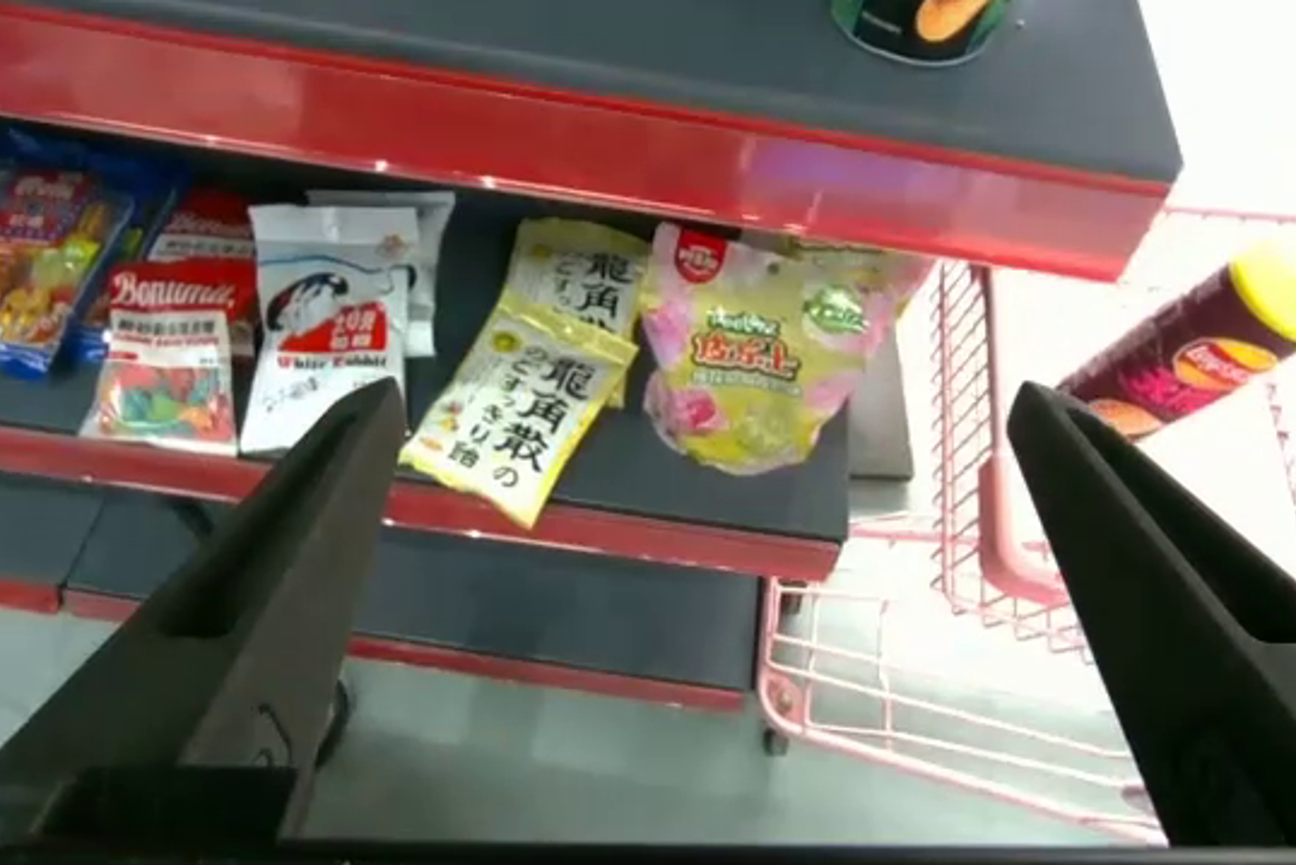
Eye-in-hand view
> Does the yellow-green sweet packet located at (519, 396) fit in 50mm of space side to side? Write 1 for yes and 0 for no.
0
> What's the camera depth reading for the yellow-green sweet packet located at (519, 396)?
670mm.
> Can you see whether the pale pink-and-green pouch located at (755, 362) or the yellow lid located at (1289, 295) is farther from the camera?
The pale pink-and-green pouch.
